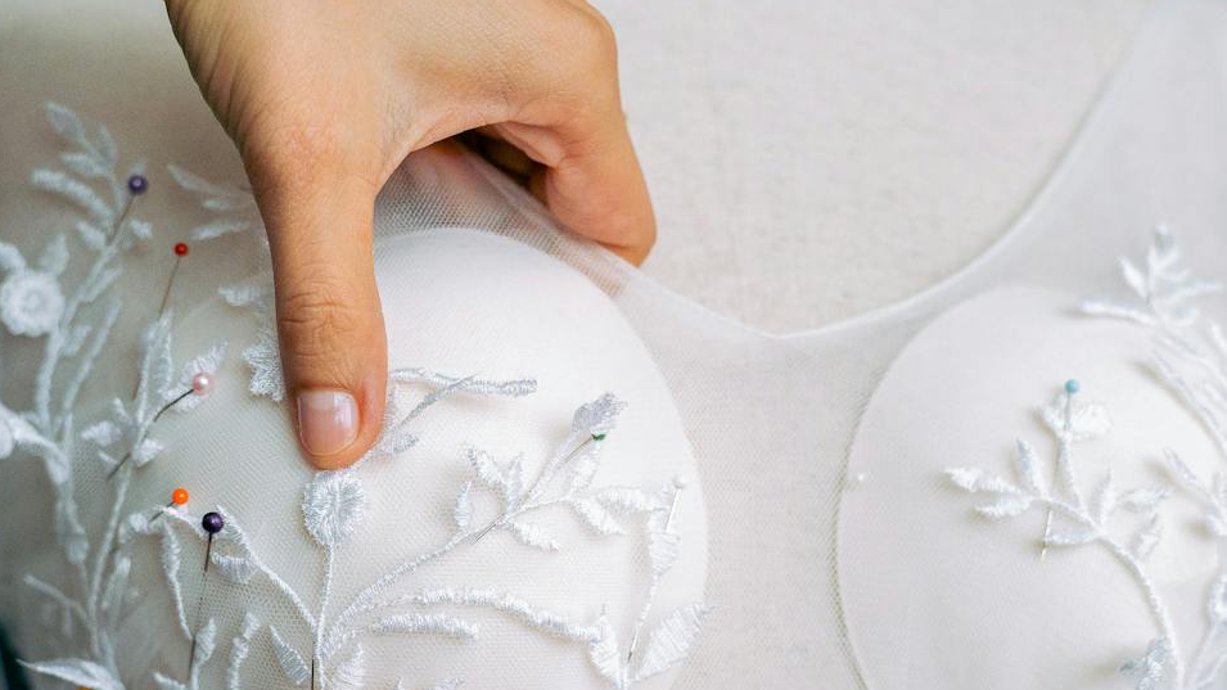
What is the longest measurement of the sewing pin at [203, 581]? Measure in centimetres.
It's 3.7 cm long.
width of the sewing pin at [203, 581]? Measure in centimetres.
0.3 cm, roughly.
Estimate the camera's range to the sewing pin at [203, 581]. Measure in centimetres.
The depth is 48.3 cm.
